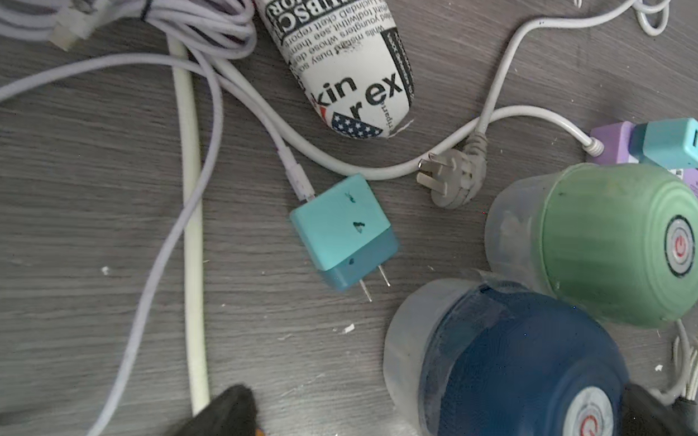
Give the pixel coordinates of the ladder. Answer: Not in frame
I'd like the distance from the camera to the blue grinder near x=519, y=408. Answer: 12.5 cm
